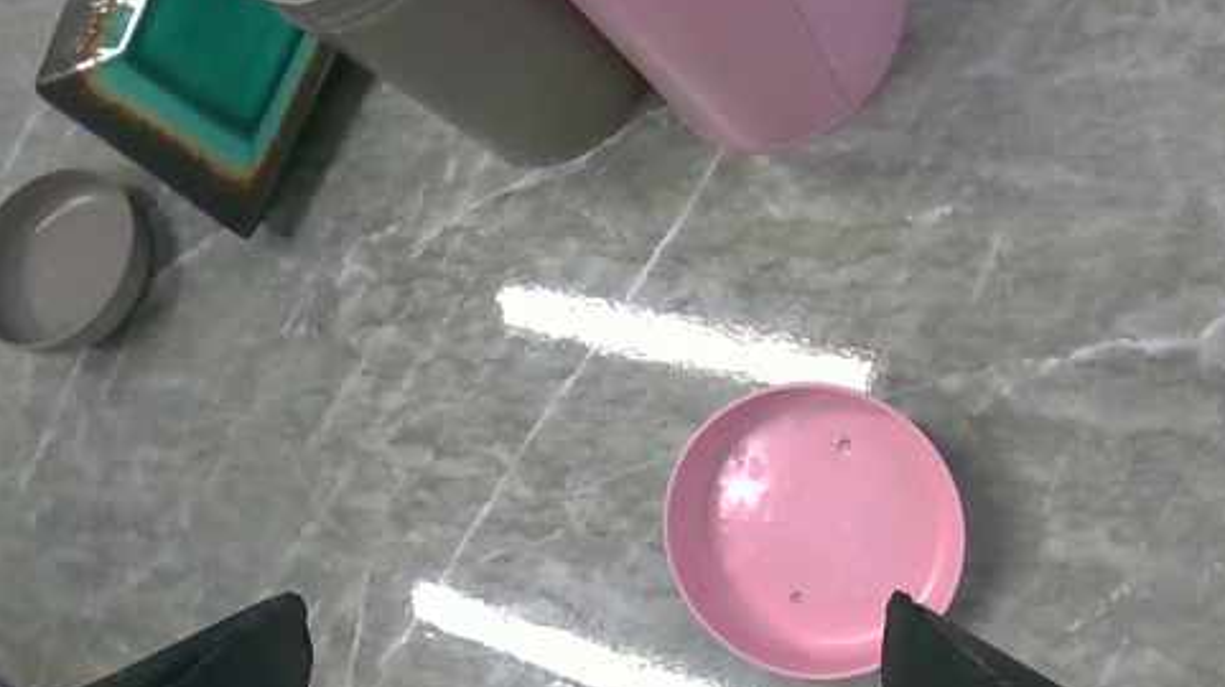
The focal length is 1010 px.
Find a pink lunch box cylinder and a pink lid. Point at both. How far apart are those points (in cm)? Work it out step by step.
Pink lunch box cylinder: pixel (755, 3), depth: about 31.2 cm
Pink lid: pixel (813, 502), depth: about 38.9 cm
Offset in the image plane: about 16.0 cm
Depth offset = 38.9 - 31.2 = 7.7 cm
Straight-line distance = sqrt(offset in the image plane^2 + depth offset^2) = sqrt(16.0^2 + 7.7^2) = 17.8 cm
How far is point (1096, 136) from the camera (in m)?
0.36
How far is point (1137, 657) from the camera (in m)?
0.35
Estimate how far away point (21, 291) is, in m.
0.59
